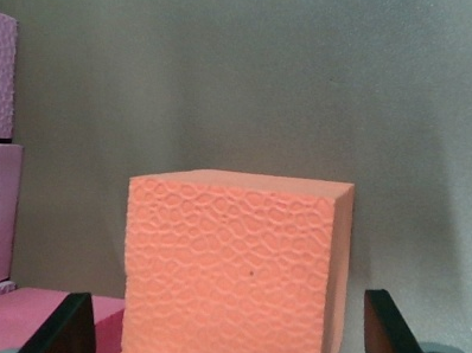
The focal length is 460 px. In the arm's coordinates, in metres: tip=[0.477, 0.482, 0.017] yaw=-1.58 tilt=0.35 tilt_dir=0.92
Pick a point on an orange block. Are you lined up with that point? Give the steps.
Orange block: pixel (234, 295)
Where the gripper would land: (229, 297)
Gap right in the image: about 0.017 m
Gap up in the image: about 0.013 m
Image right, in the arm's axes = (cos(yaw), sin(yaw)) = (cos(-1.58), sin(-1.58)) = (-0.009, -1.000)
Image up, in the arm's axes = (-sin(yaw), cos(yaw)) = (1.000, -0.009)
Move = gap right * image right + gap up * image up = 0.017 * (-0.009, -1.000) + 0.013 * (1.000, -0.009) = (0.013, -0.017) m
Target = tip + move = (0.477, 0.482) + (0.013, -0.017) = (0.490, 0.465) m
Length of the move = sqrt(0.013^2 + (-0.017)^2) = 0.021 m
Lined up (within 0.02 m)? 0.021 >= 0.02, so no
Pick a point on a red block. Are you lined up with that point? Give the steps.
Red block: pixel (7, 332)
Where the gripper would land: (229, 297)
Gap right in the image: about -0.074 m
Gap up in the image: about -0.011 m
Image right, in the arm's axes = (cos(yaw), sin(yaw)) = (cos(-1.58), sin(-1.58)) = (-0.009, -1.000)
Image up, in the arm's axes = (-sin(yaw), cos(yaw)) = (1.000, -0.009)
Move = gap right * image right + gap up * image up = -0.074 * (-0.009, -1.000) + (-0.011) * (1.000, -0.009) = (-0.010, 0.074) m
Target = tip + move = (0.477, 0.482) + (-0.010, 0.074) = (0.467, 0.556) m
Length of the move = sqrt((-0.010)^2 + 0.074^2) = 0.075 m
Lined up (within 0.02 m)? 0.075 >= 0.02, so no
